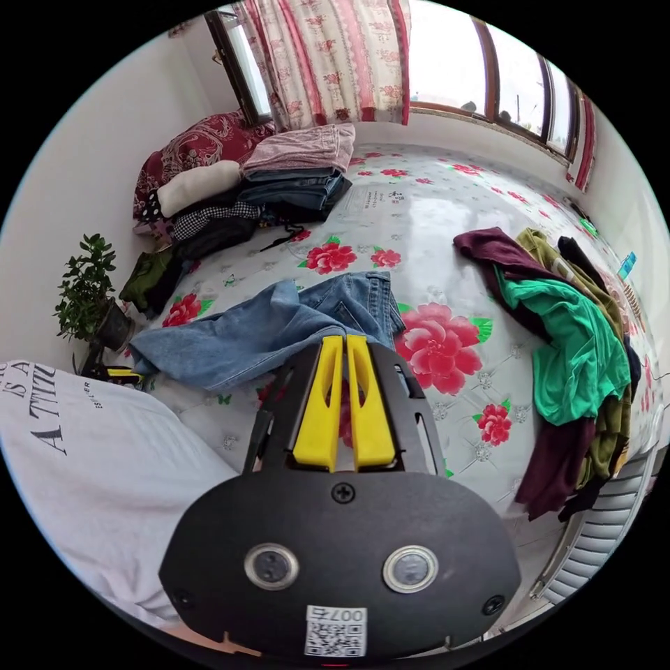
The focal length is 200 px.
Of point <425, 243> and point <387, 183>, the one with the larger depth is point <387, 183>.
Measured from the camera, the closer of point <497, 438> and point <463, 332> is point <497, 438>.
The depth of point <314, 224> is 0.850 m.
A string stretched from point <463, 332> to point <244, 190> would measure 1.087 m.
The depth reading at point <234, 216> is 0.796 m.
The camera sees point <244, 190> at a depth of 0.708 m.
